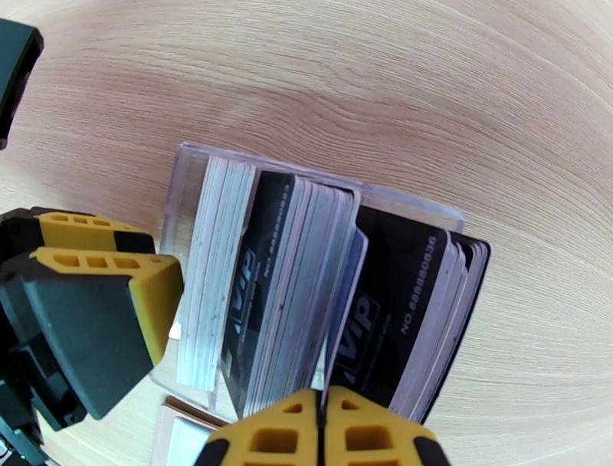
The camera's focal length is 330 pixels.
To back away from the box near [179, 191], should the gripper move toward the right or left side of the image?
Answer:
right
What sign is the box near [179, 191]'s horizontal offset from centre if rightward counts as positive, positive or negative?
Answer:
negative
